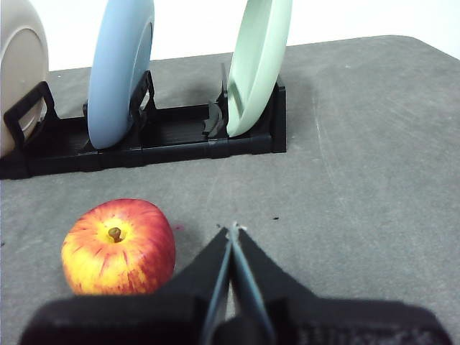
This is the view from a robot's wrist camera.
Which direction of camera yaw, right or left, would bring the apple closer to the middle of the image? Left
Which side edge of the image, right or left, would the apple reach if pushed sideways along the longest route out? Right
